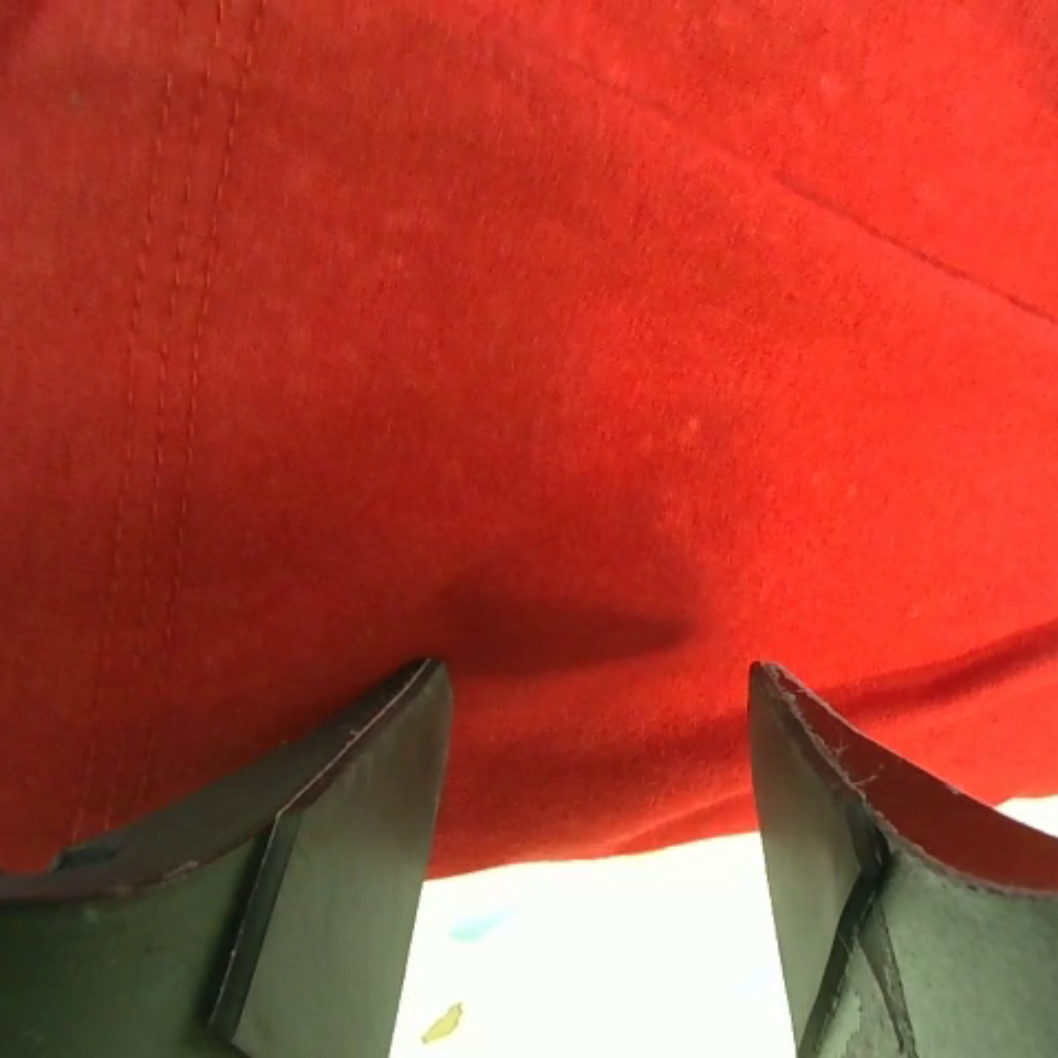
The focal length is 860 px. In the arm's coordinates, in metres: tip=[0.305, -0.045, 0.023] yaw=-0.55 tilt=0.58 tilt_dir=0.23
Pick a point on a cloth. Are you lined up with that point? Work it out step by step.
Cloth: pixel (607, 353)
Where the gripper would land: (573, 649)
Offset right in the picture ≈ 0.006 m
Offset up in the picture ≈ 0.053 m
Picture right, in the arm's axes = (cos(yaw), sin(yaw)) = (cos(-0.55), sin(-0.55)) = (0.853, -0.523)
Picture up, in the arm's axes = (-sin(yaw), cos(yaw)) = (0.523, 0.853)
Move = offset right × picture right + offset up × picture up = 0.006 × (0.853, -0.523) + 0.053 × (0.523, 0.853) = (0.033, 0.042) m
Target = tip + move = (0.305, -0.045) + (0.033, 0.042) = (0.338, -0.003) m
Length of the move = √(0.033² + 0.042²) = 0.053 m
Lined up (within 0.02 m)? 0.053 ≥ 0.02, so no
